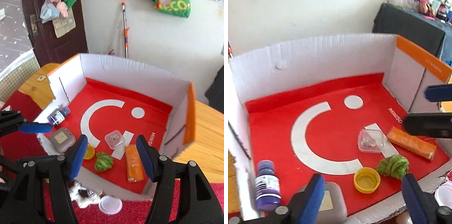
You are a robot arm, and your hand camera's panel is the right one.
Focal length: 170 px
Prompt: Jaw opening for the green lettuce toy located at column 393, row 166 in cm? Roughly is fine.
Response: About 4 cm.

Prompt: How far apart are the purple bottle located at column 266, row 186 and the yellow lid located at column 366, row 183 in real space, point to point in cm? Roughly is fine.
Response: Looks like 12 cm.

